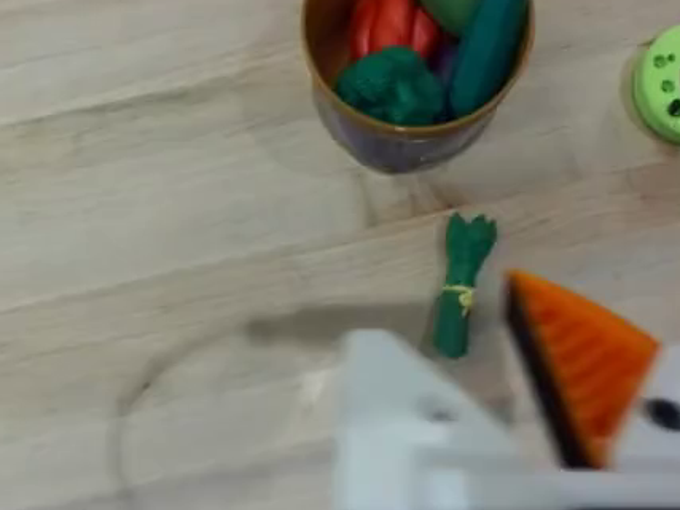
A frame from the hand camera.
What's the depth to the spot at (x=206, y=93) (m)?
about 0.441 m
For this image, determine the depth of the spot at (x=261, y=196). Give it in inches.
about 16.8 in
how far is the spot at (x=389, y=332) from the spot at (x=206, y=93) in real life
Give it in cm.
about 22.5 cm
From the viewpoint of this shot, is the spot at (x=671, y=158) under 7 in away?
no
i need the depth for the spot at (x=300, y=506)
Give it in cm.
about 39.2 cm
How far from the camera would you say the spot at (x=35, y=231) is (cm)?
about 42.9 cm
